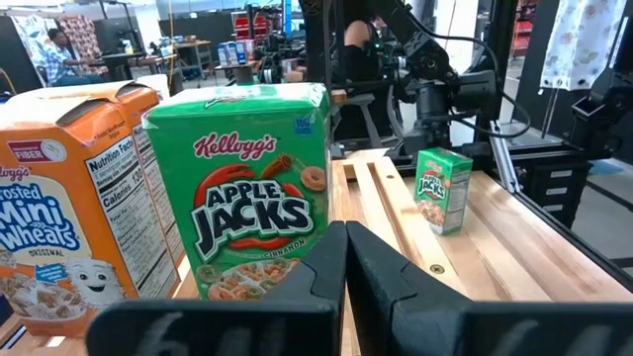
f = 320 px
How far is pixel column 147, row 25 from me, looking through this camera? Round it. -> 190 in.
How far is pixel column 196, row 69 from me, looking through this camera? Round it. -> 208 in.
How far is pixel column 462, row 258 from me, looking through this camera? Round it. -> 18 in.
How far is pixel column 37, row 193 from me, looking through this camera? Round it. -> 5 in.
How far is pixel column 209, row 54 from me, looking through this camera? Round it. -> 205 in.
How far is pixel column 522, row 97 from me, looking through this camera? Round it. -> 131 in.
